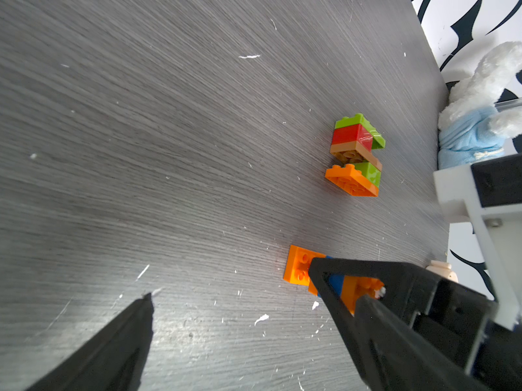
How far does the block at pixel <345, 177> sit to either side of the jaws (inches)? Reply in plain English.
Measured left/right from the fingertips, the block at pixel <345, 177> sits 4.0in to the right.
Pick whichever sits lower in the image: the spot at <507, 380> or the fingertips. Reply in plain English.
In the image, the spot at <507, 380> appears lower than the fingertips.
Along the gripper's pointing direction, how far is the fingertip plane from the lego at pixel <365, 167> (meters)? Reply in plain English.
The forward distance from the fingertips along the tool axis to the lego at pixel <365, 167> is 0.167m.
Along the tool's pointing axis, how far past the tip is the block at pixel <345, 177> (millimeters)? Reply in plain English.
For the fingertips to be even with the block at pixel <345, 177>, the arm must advance 150mm.
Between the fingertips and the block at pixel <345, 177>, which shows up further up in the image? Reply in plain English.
In the image, the block at pixel <345, 177> appears further up.
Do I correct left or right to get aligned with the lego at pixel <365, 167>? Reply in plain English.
With respect to the fingers, the lego at pixel <365, 167> is located on the right.
